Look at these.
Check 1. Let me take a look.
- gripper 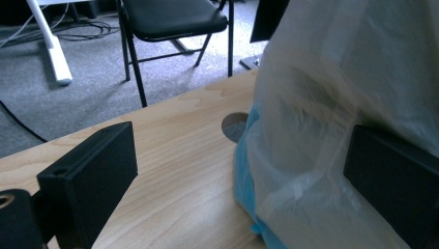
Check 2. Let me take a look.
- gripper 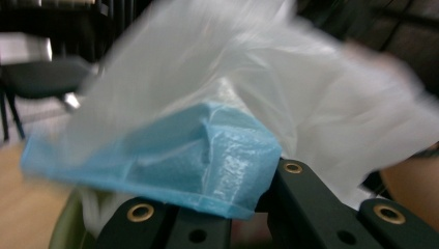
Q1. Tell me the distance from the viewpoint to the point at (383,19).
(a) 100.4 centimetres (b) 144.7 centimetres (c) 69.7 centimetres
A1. (a) 100.4 centimetres

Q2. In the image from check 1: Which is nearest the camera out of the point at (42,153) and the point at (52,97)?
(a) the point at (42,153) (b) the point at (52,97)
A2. (a) the point at (42,153)

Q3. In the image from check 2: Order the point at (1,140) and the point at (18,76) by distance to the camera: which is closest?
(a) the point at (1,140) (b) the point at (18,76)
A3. (b) the point at (18,76)

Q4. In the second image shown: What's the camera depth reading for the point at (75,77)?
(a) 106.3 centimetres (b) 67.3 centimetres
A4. (a) 106.3 centimetres

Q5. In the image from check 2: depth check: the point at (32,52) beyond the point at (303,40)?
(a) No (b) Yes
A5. (b) Yes

